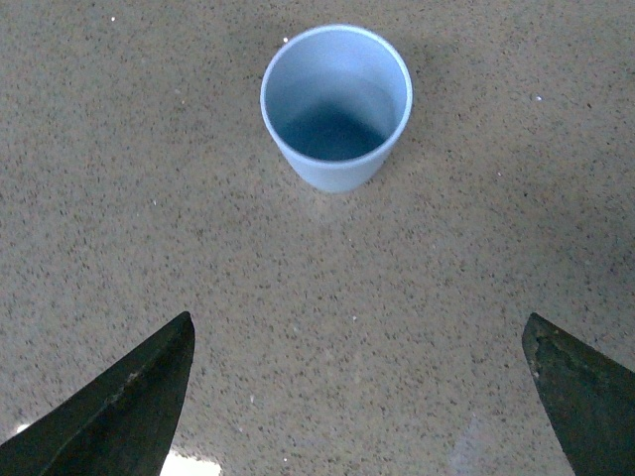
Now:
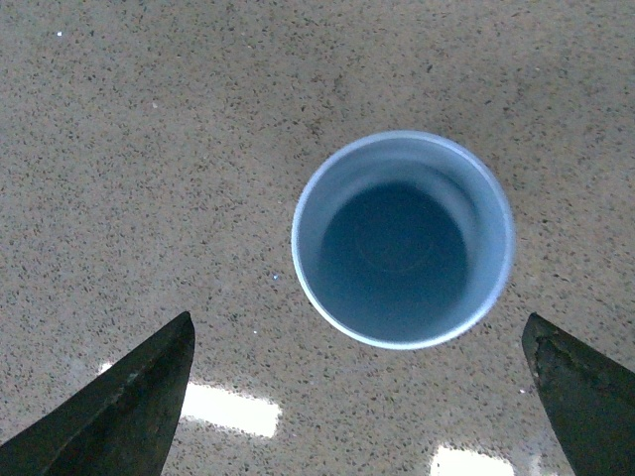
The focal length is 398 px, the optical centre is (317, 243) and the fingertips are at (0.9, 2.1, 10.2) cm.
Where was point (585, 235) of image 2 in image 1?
[479, 161]
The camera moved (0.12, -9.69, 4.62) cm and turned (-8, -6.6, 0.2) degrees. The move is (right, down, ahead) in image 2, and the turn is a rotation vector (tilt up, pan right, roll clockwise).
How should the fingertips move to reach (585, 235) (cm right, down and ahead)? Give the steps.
In image 1: (479, 161)
Lens distortion: small
Corrected for the turn = (479, 161) rotated by (8, 6.6, -0.2) degrees = (543, 93)
Disparity in y = 93 - 235 = -142 px
Pixels from centre = 93 - 243 = -150 px
Depth = (focal length × move down - pixels from centre × move ahead) / disparity = (398 × (-9.69) - (-150) × 4.62) / (-142) = (-3856.62 - (-693)) / (-142) = -3163.62 / (-142) = 22.3 cm
Right of the camera ≈ 15.3 cm
Down from the camera ≈ -0.5 cm
Offset = (right, down, depth) - fingertips = (15.3, -0.5, 22.3) - (0.9, 2.1, 10.2) = (14.4, -2.6, 12.1) cm
Between the fingers? no
